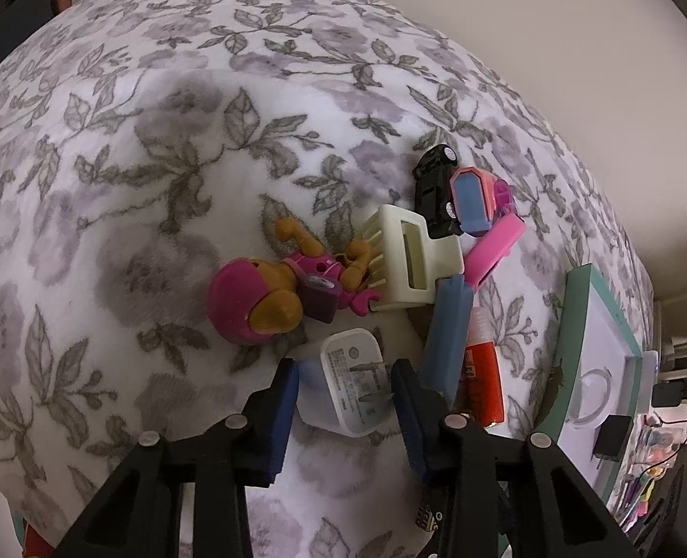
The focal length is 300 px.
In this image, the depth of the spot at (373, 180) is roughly 7.4 inches.
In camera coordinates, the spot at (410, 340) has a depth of 6.6 inches.
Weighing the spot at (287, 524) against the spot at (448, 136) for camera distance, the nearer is the spot at (287, 524).
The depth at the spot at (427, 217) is 6.9 inches.
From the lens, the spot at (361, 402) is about 4.3 inches away.
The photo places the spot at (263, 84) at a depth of 6.7 inches.
